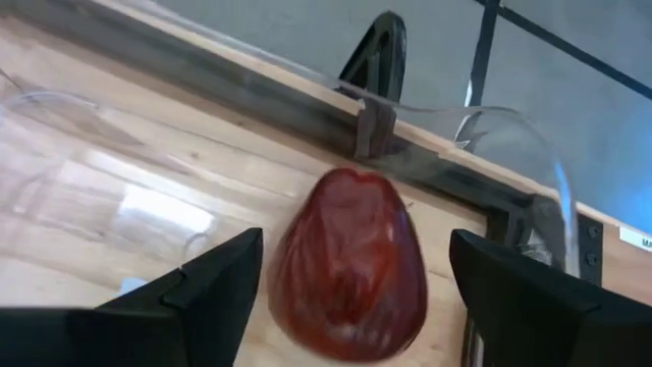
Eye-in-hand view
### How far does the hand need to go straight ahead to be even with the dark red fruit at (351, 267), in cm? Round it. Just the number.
2

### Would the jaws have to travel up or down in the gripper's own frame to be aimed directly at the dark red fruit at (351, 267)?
down

